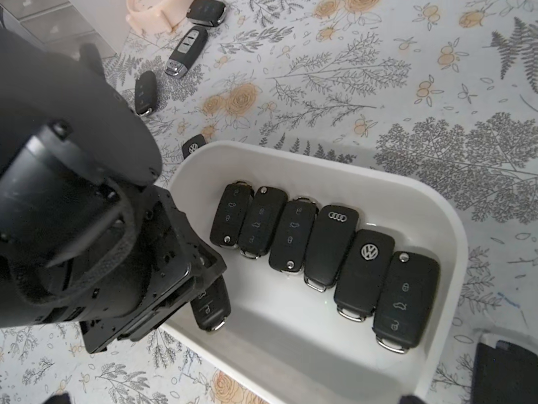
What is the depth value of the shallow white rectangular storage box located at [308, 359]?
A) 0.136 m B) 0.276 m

B

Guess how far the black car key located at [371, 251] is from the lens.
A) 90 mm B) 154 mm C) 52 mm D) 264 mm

D

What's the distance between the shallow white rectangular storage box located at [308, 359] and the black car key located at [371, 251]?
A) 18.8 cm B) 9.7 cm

B

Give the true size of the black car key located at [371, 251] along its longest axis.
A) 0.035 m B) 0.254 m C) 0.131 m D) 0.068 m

D

